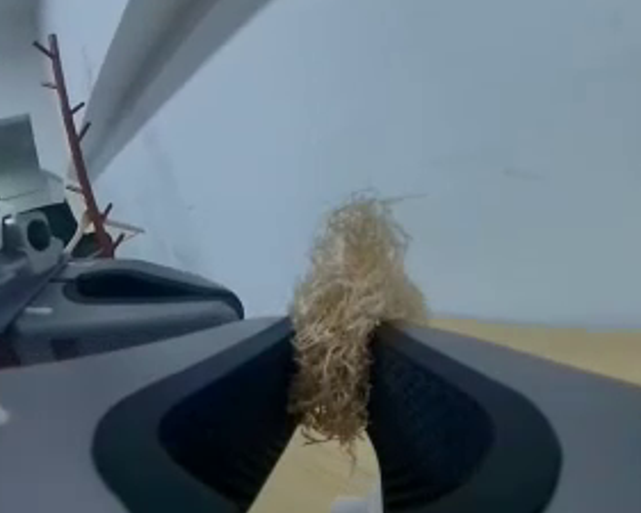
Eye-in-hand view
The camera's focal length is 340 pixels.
How far is point (580, 295) from me, looking through this camera? Use a full sentence.
Point (580, 295) has a depth from the camera of 0.368 m.
Give me the depth of point (135, 140). Use a full sentence.
The distance between the lens and point (135, 140) is 1.222 m.
What depth would a depth sensor at the camera report for point (391, 126)? Use a full sentence.
The distance between the lens and point (391, 126) is 0.441 m.
From where this photo was taken, how far away is point (309, 356)? Use a full sentence.
The distance between the camera and point (309, 356) comes out to 0.103 m.
Point (473, 199) is how far from the camera? Use a full sentence.
The estimated depth of point (473, 199) from the camera is 0.411 m.
